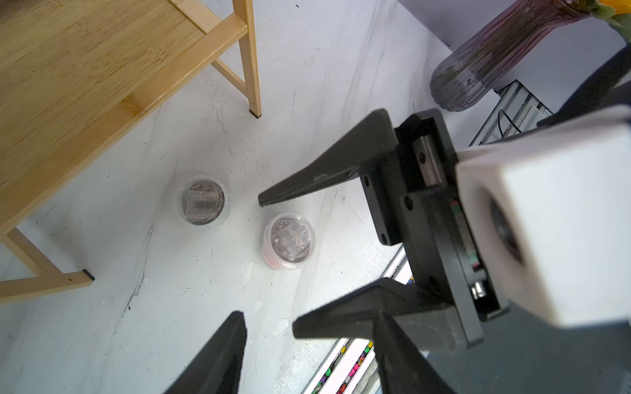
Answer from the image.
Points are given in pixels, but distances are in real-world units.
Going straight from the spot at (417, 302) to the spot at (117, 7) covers 35 centimetres.
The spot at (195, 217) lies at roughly 30 centimetres from the camera.
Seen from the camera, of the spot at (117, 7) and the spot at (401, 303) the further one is the spot at (117, 7).
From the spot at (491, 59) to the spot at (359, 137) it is 42 centimetres.
